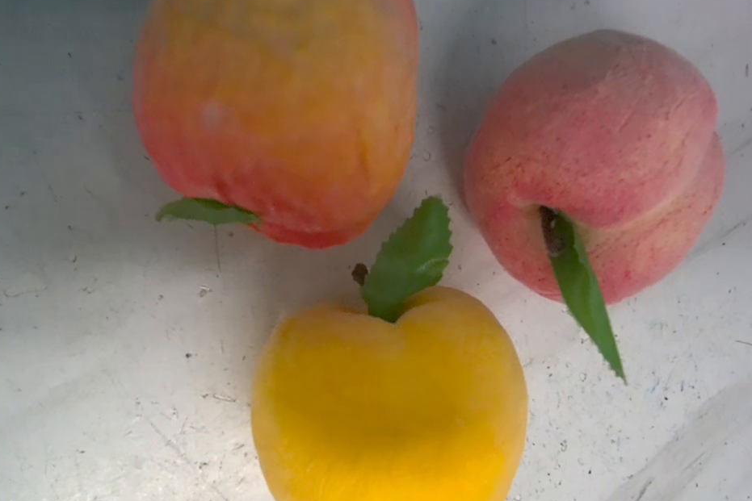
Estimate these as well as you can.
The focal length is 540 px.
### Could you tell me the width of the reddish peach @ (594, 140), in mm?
65 mm

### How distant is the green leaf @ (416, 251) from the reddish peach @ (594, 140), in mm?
50 mm

